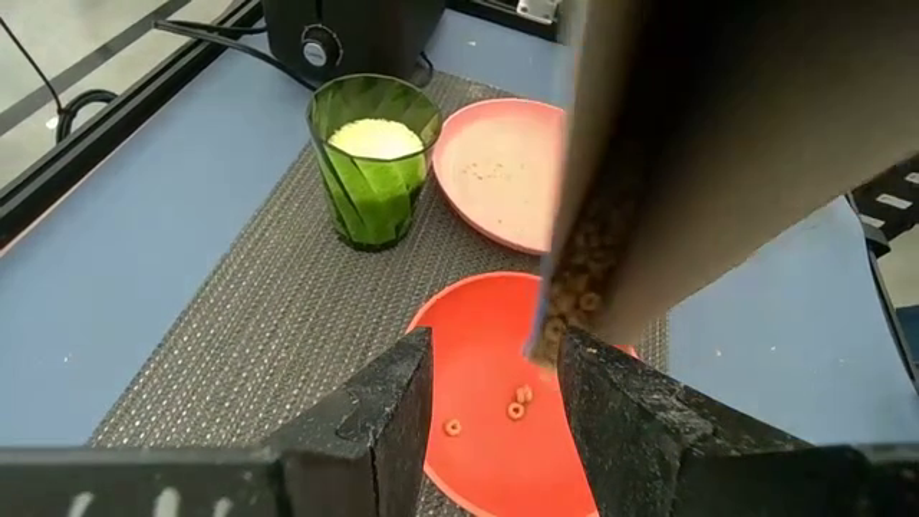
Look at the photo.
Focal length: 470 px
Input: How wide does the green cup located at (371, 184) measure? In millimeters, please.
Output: Approximately 75 millimeters.
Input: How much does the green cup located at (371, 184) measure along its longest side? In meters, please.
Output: I'd guess 0.121 meters.
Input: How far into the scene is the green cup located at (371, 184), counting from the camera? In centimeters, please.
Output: The depth is 30.6 centimeters.
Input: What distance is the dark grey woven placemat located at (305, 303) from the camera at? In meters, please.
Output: It's about 0.341 meters away.
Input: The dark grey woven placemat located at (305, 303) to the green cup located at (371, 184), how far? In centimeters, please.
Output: Straight line: 10.5 centimeters.
